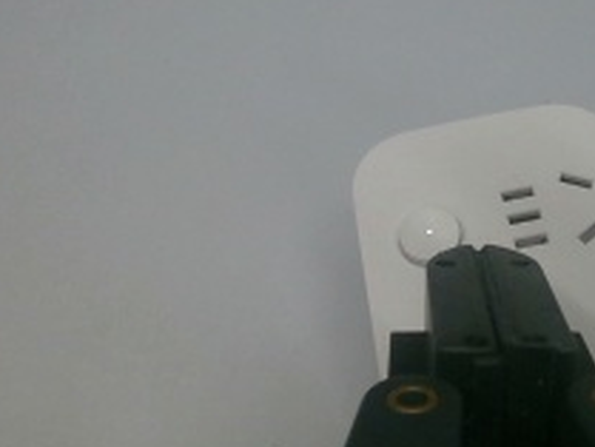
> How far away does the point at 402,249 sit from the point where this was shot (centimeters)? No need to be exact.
13
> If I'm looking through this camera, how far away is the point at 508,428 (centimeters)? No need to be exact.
7
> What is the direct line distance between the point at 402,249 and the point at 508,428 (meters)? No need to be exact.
0.07
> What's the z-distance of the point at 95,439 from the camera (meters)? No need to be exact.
0.17
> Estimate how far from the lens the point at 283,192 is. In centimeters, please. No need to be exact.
19
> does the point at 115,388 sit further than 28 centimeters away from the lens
no
